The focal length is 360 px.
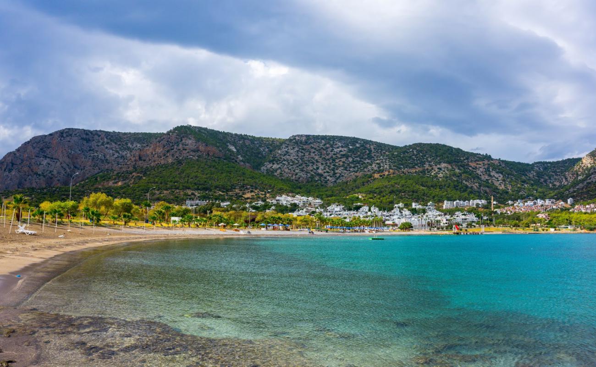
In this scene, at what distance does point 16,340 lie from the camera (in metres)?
10.2

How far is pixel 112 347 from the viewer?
10.5 meters

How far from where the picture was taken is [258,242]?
7206cm

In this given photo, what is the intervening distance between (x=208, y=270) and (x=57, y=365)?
21.3 m

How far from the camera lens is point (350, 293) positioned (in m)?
22.0

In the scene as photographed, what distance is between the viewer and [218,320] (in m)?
14.7

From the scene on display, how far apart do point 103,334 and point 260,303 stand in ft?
26.5

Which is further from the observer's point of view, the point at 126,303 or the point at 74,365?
the point at 126,303

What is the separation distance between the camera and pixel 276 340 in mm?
12422

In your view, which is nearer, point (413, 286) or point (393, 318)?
point (393, 318)

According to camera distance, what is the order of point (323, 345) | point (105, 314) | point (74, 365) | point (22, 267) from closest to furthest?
1. point (74, 365)
2. point (323, 345)
3. point (105, 314)
4. point (22, 267)

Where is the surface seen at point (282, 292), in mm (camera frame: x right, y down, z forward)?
(-923, 6571, 21344)

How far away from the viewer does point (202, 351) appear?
10781 mm

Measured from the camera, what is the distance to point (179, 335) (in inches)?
482

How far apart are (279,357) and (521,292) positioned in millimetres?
20952

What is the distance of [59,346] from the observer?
10172 mm

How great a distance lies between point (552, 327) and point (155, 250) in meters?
42.1

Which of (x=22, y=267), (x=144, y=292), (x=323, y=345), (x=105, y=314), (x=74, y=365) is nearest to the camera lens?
(x=74, y=365)

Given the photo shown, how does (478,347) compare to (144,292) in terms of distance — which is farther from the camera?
(144,292)

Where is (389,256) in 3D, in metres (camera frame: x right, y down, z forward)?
(13.09, 10.35, 50.56)

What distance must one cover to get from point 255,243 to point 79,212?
37.6 meters

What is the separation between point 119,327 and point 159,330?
4.74 feet

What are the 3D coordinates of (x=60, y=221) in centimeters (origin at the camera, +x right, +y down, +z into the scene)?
(-4256, 679, 6372)
